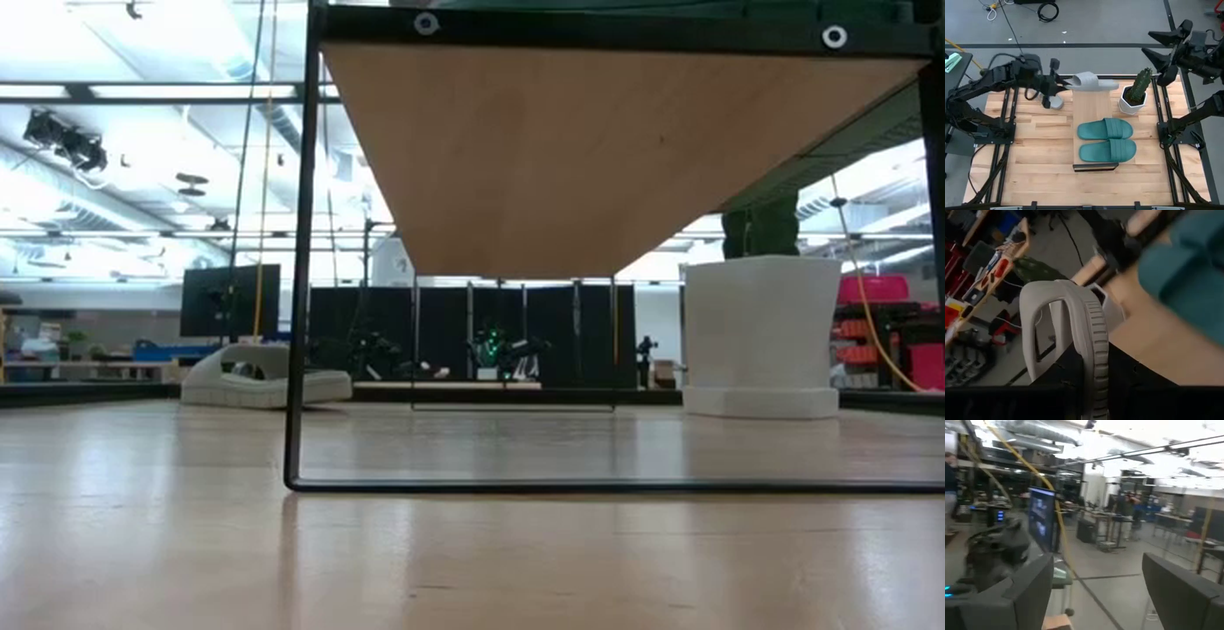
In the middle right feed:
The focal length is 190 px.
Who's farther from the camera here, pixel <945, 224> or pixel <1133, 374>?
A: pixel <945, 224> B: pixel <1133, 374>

A

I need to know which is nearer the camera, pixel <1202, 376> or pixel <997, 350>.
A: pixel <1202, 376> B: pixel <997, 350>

A

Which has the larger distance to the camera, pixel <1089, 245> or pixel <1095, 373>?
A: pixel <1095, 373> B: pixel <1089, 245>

B

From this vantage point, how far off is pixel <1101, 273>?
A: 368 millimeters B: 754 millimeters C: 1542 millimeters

B

